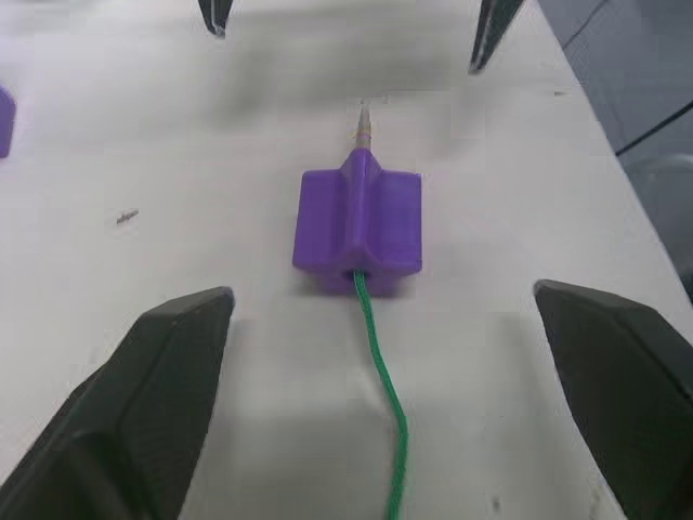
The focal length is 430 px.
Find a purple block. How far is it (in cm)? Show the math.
Pixel: (360, 210)
Opposite edges: (297, 215), (420, 226)
Size in the image = √((420 − 297)² + (226 − 215)²) = 123 px
Actual size ≈ 3.2 cm
Distance = focal length × actual size ÷ size in the image = 430 × 3.2 ÷ 123 = 11.2 cm
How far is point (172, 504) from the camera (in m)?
0.07
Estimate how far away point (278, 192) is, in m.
0.14
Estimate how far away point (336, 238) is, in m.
0.10
